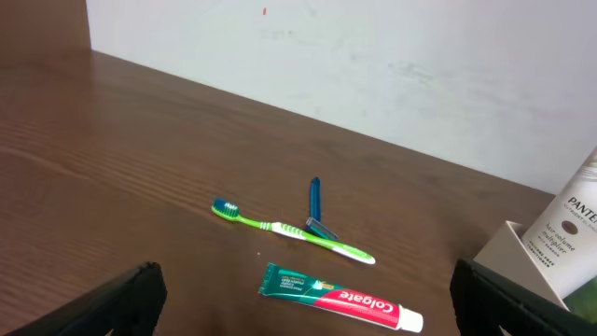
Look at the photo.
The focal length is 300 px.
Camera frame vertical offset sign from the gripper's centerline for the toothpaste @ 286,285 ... Down.
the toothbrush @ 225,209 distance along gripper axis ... 8 in.
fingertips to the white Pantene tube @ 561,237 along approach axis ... 5 in.
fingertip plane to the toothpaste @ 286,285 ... 5 in.
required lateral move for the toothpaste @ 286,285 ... Left.
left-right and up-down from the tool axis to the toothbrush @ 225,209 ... Left: 3 in; down: 4 in.
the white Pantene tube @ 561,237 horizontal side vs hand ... Right.
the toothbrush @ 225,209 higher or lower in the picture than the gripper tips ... Higher.
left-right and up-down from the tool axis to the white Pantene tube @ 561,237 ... Right: 8 in; down: 3 in.
